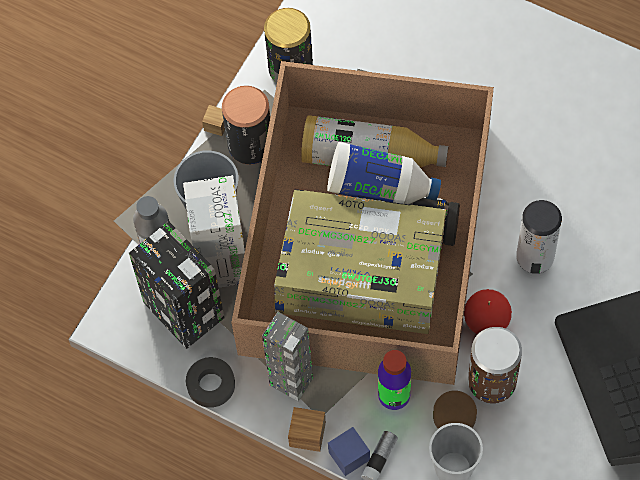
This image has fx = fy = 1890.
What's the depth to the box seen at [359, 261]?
It's roughly 2.50 m from the lens.

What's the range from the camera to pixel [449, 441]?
I'd say 2.50 m.

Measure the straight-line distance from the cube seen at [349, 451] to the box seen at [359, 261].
Just about 0.25 m.

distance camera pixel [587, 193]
About 2.69 m.

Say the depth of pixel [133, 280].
Estimated at 2.65 m.

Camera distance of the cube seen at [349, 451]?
Roughly 2.50 m.

